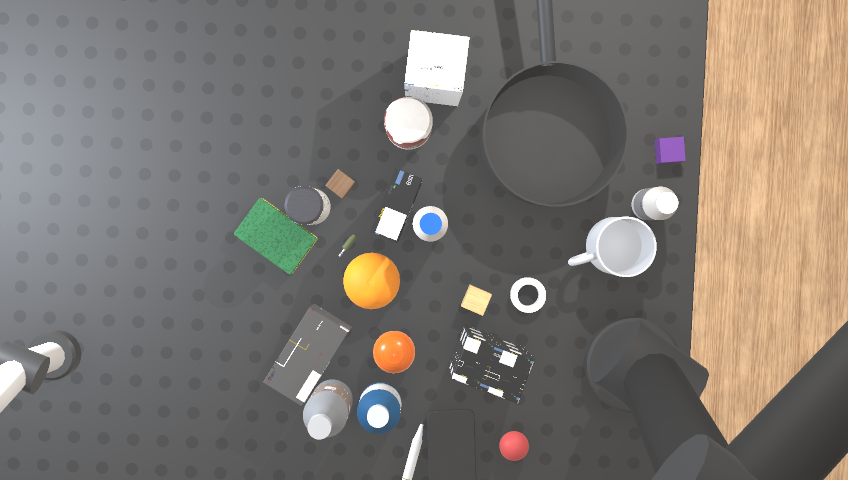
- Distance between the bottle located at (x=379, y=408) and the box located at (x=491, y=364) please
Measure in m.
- Roughly 0.17 meters
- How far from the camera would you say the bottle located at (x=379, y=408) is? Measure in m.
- Roughly 1.57 meters
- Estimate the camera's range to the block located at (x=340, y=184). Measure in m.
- Roughly 1.65 meters
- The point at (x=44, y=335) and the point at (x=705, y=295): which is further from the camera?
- The point at (x=705, y=295)
